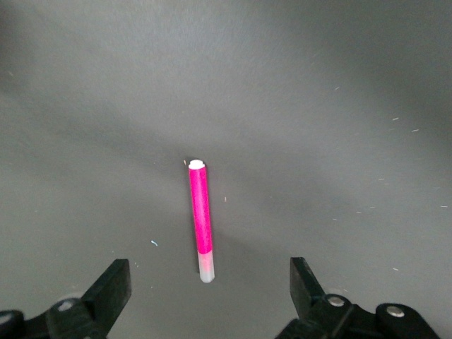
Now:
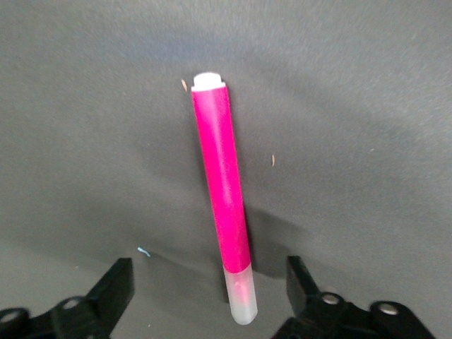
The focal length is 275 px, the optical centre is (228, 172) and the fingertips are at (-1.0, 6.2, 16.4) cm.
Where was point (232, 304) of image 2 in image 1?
[201, 272]
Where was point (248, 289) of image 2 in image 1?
[210, 262]
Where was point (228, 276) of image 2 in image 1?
[200, 256]
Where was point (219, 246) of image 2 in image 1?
[196, 240]
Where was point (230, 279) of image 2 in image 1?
[201, 257]
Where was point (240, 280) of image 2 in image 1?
[206, 258]
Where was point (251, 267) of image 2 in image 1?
[212, 250]
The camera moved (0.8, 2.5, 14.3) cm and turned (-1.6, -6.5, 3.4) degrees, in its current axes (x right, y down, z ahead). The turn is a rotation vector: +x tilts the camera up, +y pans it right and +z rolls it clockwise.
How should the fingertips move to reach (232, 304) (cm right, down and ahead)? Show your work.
Same point in image 1: (201, 272)
Lens distortion: small
Without the rotation = (201, 272) rotated by (1.6, 6.5, -3.4) degrees = (238, 264)
Shift in y = 264 − 304 = -40 px
Pixels from centre = 264 − 172 = 92 px
Depth = (focal length × move down − pixels from centre × move ahead) ÷ shift = (275 × 2.5 − 92 × 14.3) ÷ (-40) = (687.5 − 1315.6) ÷ (-40) = -628.1 ÷ (-40) = 15.7 cm
Right of the camera = (x − centre x) × depth ÷ focal length = (232 − 228) × 15.7 ÷ 275 = 0.2 cm
Down from the camera = (y − centre y) × depth ÷ focal length = (304 − 172) × 15.7 ÷ 275 = 7.5 cm
From the fingertips = (right, down, depth) − fingertips = (0.2, 7.5, 15.7) − (-1.0, 6.2, 16.4) = (1.2, 1.3, -0.7) cm
Between the fingers? maybe
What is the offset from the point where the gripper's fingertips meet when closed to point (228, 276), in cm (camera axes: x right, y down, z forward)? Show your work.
Same point in image 1: (200, 256)
Lens distortion: small
Without the rotation = (200, 256) rotated by (1.6, 6.5, -3.4) degrees = (236, 248)
Shift in y = 248 − 276 = -28 px
Pixels from centre = 248 − 172 = 76 px
Depth = (focal length × move down − pixels from centre × move ahead) ÷ shift = (275 × 2.5 − 76 × 14.3) ÷ (-28) = (687.5 − 1086.8) ÷ (-28) = -399.3 ÷ (-28) = 14.3 cm
Right of the camera = (x − centre x) × depth ÷ focal length = (228 − 228) × 14.3 ÷ 275 = 0.0 cm
Down from the camera = (y − centre y) × depth ÷ focal length = (276 − 172) × 14.3 ÷ 275 = 5.4 cm
From the fingertips = (right, down, depth) − fingertips = (0.0, 5.4, 14.3) − (-1.0, 6.2, 16.4) = (1.0, -0.8, -2.1) cm
Between the fingers? yes
